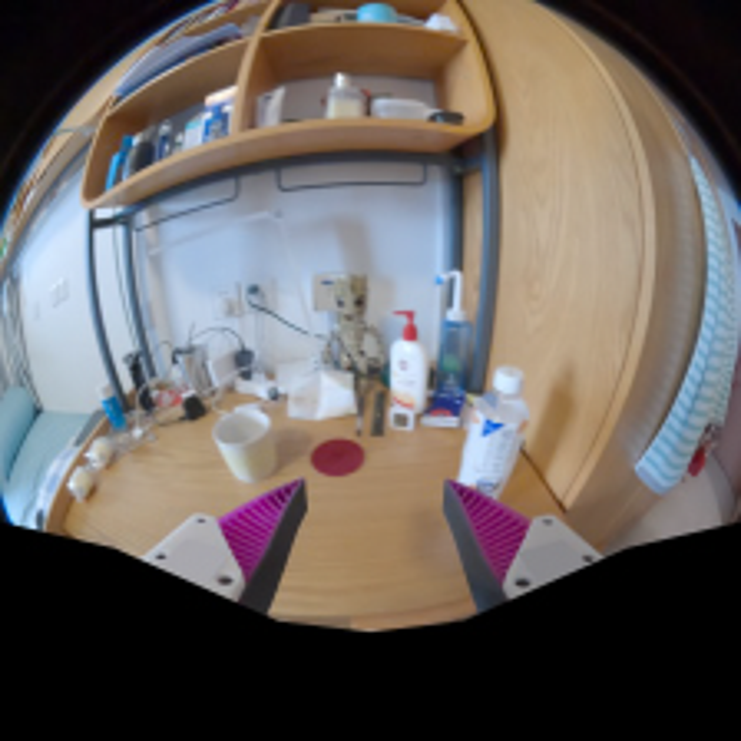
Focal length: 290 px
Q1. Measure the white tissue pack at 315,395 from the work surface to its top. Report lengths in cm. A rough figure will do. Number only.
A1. 7

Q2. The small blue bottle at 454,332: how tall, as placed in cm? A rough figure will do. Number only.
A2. 17

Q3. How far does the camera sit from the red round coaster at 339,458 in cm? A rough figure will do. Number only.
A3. 44

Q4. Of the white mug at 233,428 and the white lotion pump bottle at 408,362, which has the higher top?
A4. white lotion pump bottle

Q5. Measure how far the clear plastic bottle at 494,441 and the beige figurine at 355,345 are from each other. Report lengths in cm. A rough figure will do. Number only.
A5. 38

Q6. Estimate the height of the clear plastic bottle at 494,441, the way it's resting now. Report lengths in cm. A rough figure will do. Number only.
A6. 21

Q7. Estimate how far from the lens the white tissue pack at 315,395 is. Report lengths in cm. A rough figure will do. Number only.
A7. 54

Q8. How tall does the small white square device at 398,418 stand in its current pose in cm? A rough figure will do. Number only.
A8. 4

